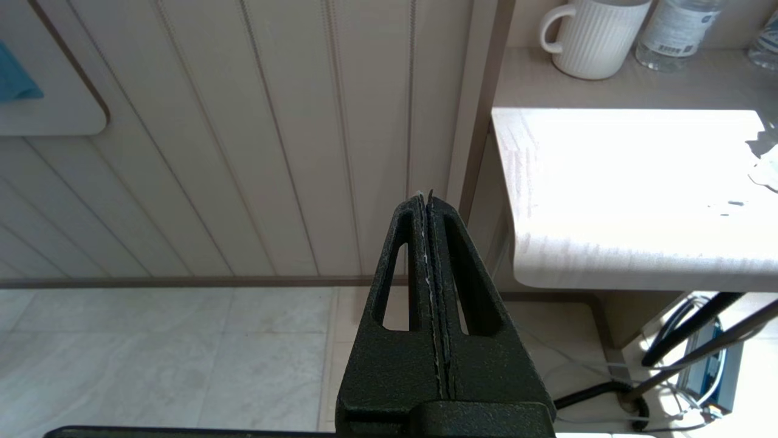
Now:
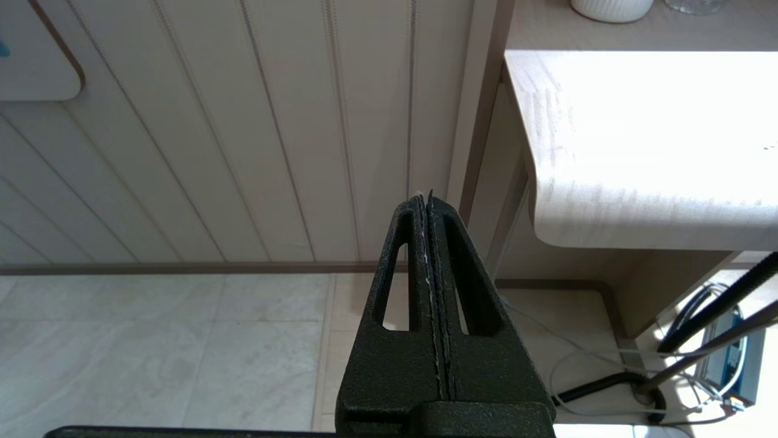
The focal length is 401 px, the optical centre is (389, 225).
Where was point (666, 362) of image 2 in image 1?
[650, 373]
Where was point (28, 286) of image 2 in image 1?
[46, 298]
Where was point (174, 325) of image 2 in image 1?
[185, 336]
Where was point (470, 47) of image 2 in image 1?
[462, 92]
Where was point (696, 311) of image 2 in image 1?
[680, 322]
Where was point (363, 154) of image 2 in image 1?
[365, 181]
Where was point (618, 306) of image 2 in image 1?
[606, 318]
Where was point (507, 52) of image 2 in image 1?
[494, 110]
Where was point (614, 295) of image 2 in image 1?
[602, 307]
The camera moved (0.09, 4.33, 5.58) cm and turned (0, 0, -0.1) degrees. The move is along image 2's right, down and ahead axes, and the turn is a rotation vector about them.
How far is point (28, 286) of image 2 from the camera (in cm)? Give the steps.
Match in image 1: (46, 298)
Lens distortion: small
Corrected for the turn = (46, 298) rotated by (0, 0, 0.1) degrees = (46, 297)
Disparity in x = 46 - 28 = 18 px
Pixels from centre = 46 - 389 = -343 px
Depth = (focal length · move right - pixels from centre · move ahead) / disparity = (401 · 0.09 - (-343) · 5.58) / 18 = (36.09 - (-1913.94)) / 18 = 1950.03 / 18 = 108.3 cm
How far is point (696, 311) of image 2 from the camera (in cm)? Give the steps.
Match in image 1: (680, 322)
Lens distortion: small
Corrected for the turn = (680, 322) rotated by (0, 0, 0.1) degrees = (680, 323)
Disparity in x = 680 - 696 = -16 px
Pixels from centre = 680 - 389 = 291 px
Depth = (focal length · move right - pixels from centre · move ahead) / disparity = (401 · 0.09 - 291 · 5.58) / (-16) = (36.09 - 1623.78) / (-16) = -1587.69 / (-16) = 99.2 cm
